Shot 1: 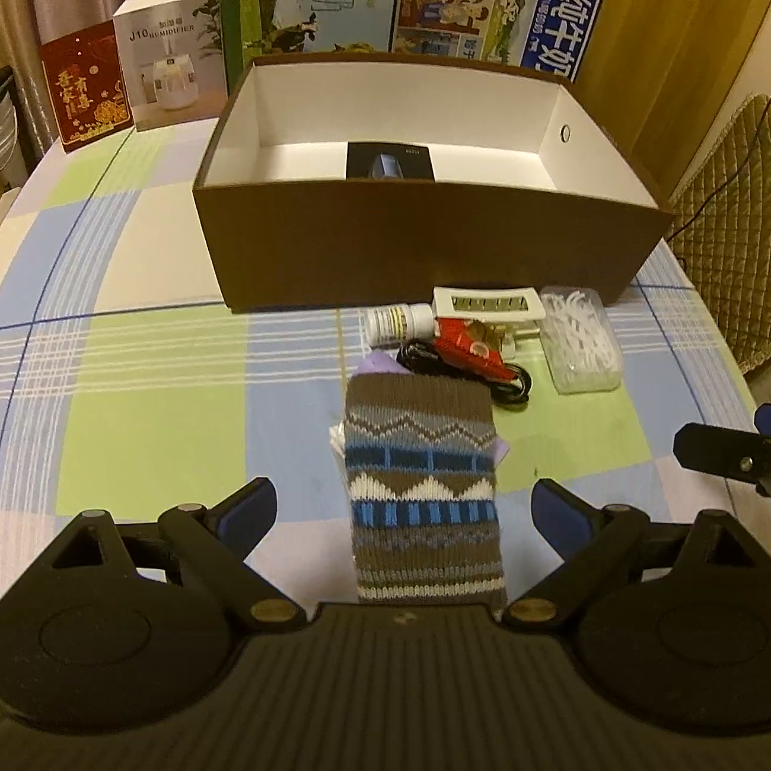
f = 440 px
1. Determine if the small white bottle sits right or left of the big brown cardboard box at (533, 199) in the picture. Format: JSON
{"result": "left"}
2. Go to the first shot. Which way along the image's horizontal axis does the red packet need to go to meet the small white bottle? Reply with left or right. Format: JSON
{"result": "right"}
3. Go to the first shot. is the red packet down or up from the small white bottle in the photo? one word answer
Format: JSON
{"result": "up"}
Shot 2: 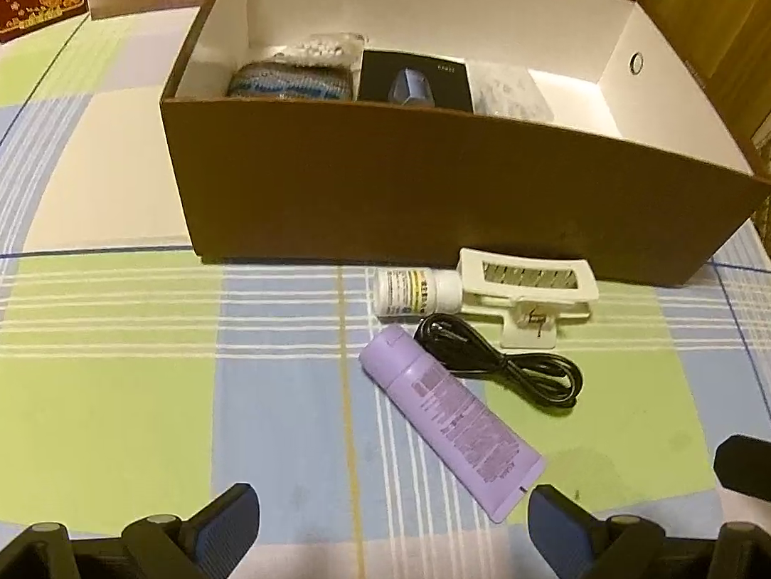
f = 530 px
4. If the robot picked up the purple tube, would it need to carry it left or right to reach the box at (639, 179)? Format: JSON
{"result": "right"}
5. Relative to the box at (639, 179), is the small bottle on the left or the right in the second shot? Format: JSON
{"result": "left"}
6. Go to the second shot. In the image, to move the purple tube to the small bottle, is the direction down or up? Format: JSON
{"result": "up"}
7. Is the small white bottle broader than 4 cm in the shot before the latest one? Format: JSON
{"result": false}
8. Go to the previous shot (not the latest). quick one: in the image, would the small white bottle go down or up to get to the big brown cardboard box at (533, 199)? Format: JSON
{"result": "up"}
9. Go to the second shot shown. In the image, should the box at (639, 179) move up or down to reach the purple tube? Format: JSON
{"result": "down"}
